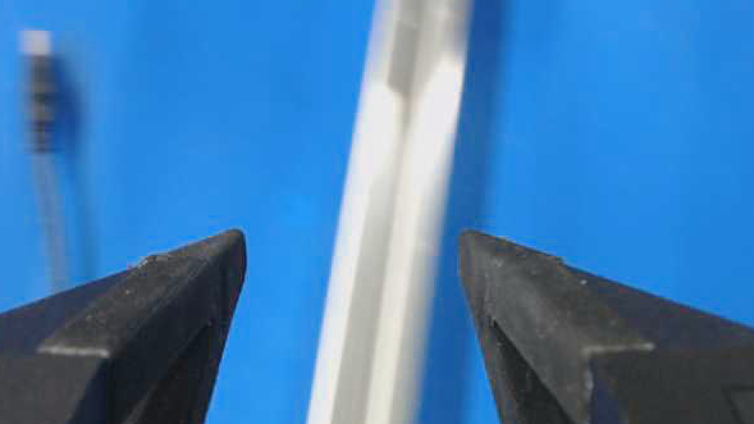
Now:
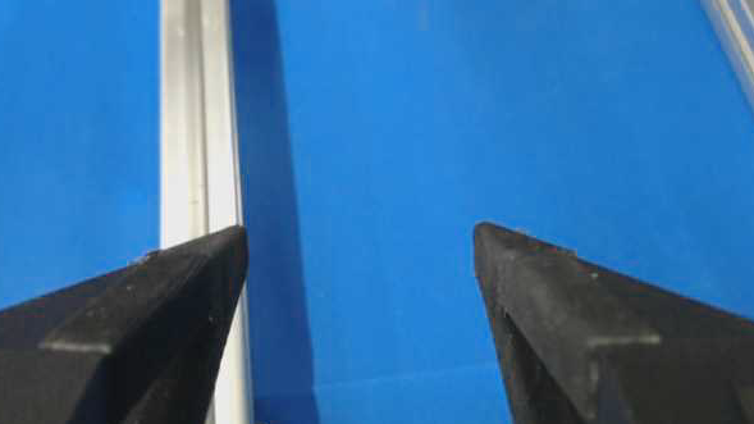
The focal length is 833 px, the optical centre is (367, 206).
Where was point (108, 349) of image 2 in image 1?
on the gripper
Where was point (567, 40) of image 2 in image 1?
out of view
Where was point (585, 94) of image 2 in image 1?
out of view
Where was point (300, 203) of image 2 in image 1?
hidden
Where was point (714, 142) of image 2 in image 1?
out of view
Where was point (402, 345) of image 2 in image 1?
out of view
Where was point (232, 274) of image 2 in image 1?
on the gripper
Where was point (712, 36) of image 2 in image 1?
out of view
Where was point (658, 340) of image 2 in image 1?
on the gripper
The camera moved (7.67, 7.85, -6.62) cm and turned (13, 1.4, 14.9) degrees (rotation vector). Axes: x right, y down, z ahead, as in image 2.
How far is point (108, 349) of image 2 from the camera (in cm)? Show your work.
Match in image 1: it moves with the camera, so can't triangulate
Depth by eye ≈ 9.1 cm
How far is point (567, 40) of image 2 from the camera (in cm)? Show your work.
Match in image 1: out of view, so can't triangulate
Depth by eye ≈ 41.0 cm
